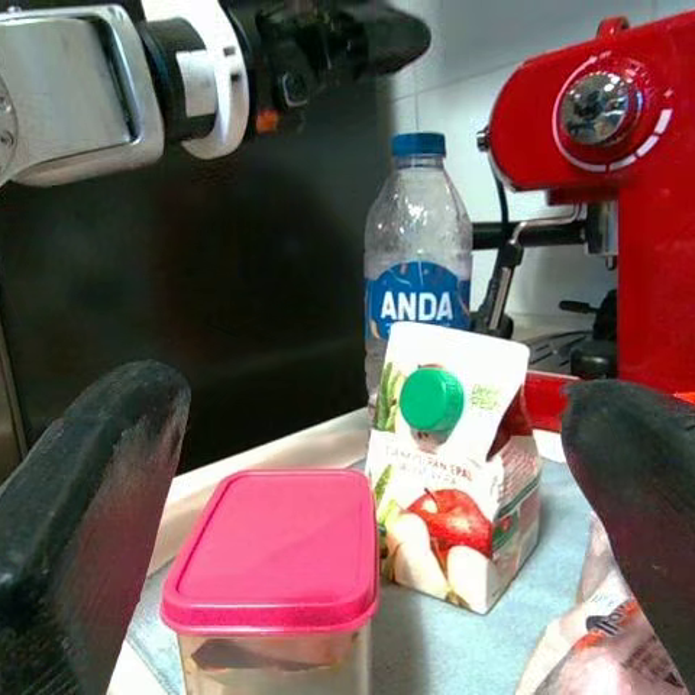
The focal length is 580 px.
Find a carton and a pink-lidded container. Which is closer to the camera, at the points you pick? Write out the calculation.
Carton: pixel (446, 485), depth ≈ 25.7 cm
Pink-lidded container: pixel (274, 558), depth ≈ 19.2 cm
Comparison: 19.2 < 25.7
Closer: pink-lidded container
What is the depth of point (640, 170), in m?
0.370
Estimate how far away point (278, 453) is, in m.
0.439
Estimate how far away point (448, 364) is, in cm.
26.5
